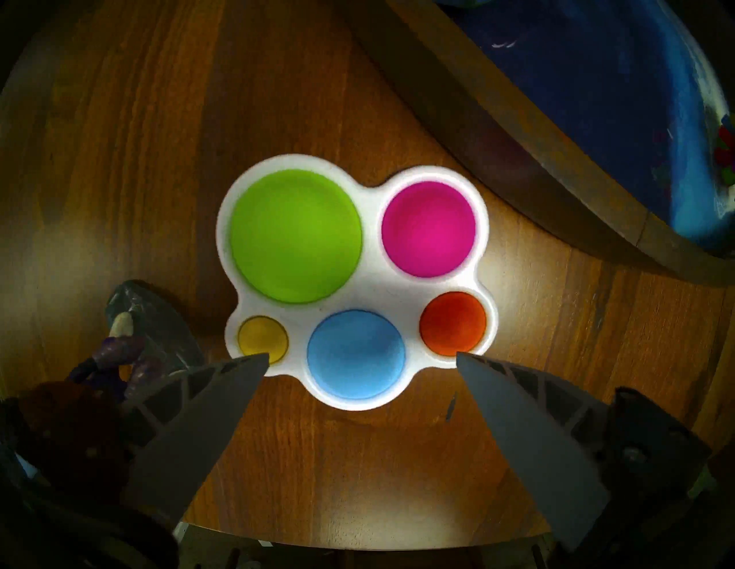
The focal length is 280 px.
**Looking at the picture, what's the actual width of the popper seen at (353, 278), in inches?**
Roughly 4.5 in.

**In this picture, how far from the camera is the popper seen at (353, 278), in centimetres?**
Roughly 12.8 cm.

